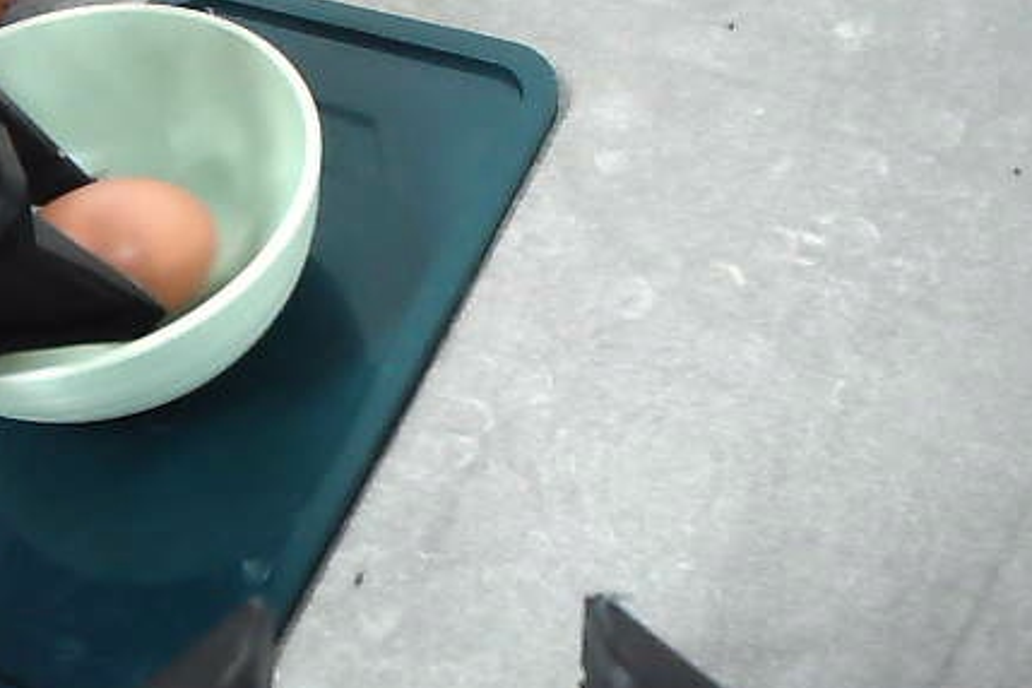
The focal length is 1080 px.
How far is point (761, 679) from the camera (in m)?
0.261
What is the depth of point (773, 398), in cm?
30.2
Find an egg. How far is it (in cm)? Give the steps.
Pixel: (147, 227)
Edge pixels: (87, 183), (208, 274)
Span in pixels = √((208 - 87)² + (274 - 183)²) = 151 px
True span ≈ 3.9 cm
Distance from the camera = focal length · true span / span in pixels = 1080 · 3.9 / 151 = 27.9 cm
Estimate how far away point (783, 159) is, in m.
0.351
